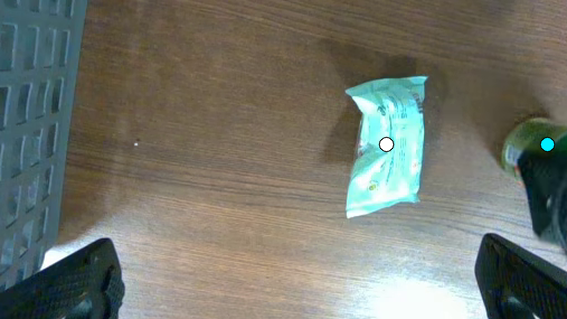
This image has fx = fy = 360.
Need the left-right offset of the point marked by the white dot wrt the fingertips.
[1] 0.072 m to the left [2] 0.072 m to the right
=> 2
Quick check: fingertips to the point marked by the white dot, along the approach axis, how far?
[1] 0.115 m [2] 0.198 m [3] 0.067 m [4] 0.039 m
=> 2
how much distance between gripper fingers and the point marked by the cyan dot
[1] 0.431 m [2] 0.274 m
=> 2
